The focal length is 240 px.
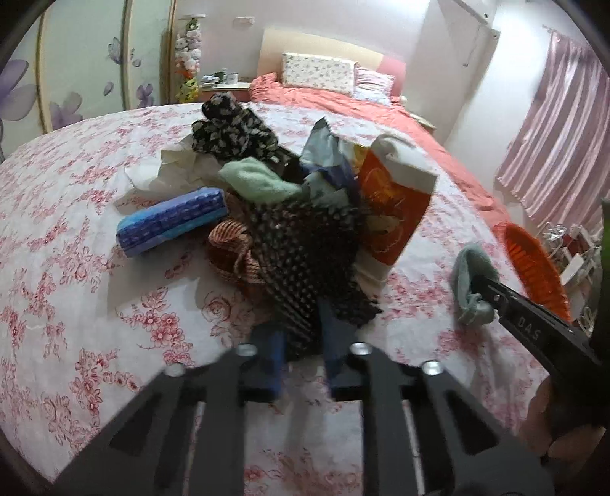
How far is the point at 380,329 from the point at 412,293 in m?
0.045

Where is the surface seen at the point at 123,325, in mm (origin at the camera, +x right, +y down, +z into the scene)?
(-106, 44, 102)

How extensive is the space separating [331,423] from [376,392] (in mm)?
64

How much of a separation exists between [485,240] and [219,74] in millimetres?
2241

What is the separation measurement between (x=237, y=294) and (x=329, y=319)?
6.3 cm

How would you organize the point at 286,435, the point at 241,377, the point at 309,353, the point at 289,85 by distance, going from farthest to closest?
the point at 289,85
the point at 309,353
the point at 286,435
the point at 241,377

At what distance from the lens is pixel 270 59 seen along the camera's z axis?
1540 mm

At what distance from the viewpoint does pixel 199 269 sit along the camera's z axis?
0.140 meters

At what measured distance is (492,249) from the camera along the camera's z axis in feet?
0.765

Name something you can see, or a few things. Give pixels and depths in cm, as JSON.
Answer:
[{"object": "blue tissue pack", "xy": [172, 221], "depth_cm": 11.9}, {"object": "flowered black cloth", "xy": [233, 129], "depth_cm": 15.0}, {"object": "orange striped cloth", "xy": [233, 251], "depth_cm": 12.7}, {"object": "black dotted cloth", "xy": [305, 247], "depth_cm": 12.6}, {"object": "light green cloth", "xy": [256, 179], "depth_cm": 13.9}]

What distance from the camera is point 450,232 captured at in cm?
22.9

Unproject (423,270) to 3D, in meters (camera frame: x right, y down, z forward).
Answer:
(0.101, 0.018, 0.181)

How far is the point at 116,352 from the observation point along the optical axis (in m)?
0.090

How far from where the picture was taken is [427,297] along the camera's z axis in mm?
163

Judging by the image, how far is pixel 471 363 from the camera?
12.9cm

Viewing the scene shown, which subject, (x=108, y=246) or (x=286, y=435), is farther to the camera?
(x=108, y=246)

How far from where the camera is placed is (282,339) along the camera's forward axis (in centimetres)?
8.9

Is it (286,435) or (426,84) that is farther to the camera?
(426,84)
